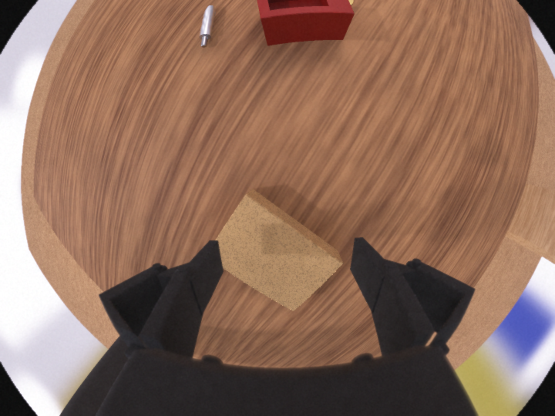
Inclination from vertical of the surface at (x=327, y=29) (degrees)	0
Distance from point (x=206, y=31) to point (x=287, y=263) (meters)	0.205
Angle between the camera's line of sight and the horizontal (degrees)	75
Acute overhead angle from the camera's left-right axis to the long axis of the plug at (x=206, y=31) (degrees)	89
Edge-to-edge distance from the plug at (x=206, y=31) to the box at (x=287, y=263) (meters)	0.134
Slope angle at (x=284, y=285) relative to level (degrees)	0
